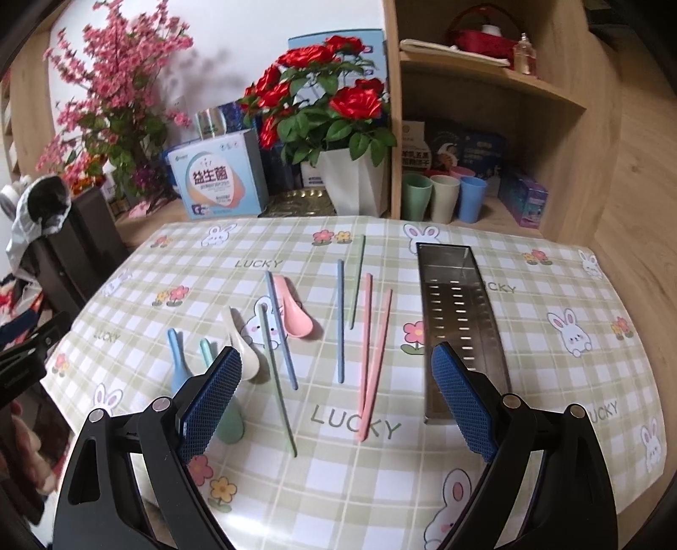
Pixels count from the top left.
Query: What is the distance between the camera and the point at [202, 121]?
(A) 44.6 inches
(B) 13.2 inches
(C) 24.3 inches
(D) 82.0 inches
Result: (C) 24.3 inches
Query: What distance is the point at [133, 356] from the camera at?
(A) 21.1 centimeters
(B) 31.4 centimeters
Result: (B) 31.4 centimeters
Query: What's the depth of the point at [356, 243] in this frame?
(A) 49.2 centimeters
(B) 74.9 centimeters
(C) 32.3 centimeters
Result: (A) 49.2 centimeters
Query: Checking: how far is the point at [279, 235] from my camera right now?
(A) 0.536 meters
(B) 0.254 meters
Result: (A) 0.536 meters
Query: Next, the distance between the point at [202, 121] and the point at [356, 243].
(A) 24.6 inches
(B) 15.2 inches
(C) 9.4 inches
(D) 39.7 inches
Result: (A) 24.6 inches
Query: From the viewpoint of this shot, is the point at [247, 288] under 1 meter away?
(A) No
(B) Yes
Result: (B) Yes
